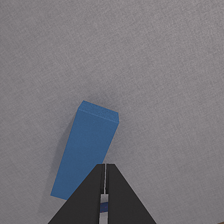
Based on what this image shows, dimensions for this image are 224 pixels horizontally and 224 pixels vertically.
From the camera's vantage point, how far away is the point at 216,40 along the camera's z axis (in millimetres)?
199

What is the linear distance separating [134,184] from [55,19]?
0.26m

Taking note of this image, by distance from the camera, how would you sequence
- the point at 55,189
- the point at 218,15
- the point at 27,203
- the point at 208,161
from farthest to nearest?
the point at 27,203, the point at 208,161, the point at 55,189, the point at 218,15

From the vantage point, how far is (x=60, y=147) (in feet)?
0.82

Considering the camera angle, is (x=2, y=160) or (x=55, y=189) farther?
(x=2, y=160)

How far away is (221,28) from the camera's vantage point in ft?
0.64

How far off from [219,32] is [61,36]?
0.19 metres

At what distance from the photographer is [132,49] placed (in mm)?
203

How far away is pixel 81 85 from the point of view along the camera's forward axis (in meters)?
0.22

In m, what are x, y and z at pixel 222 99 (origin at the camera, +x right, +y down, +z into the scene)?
(0.149, -0.018, 0.222)

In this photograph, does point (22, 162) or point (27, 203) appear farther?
point (27, 203)

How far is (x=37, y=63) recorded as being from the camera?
0.21 meters

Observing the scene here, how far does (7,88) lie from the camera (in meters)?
0.22

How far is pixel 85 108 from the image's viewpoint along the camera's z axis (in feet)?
0.65

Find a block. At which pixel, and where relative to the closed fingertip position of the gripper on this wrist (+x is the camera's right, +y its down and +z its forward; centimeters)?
[84,147], offset (-2.8, -0.3, 6.2)

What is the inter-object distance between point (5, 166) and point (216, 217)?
1.215 ft

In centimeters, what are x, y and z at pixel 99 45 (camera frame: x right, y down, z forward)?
(-1.5, -8.2, 20.2)

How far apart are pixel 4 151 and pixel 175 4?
0.30m
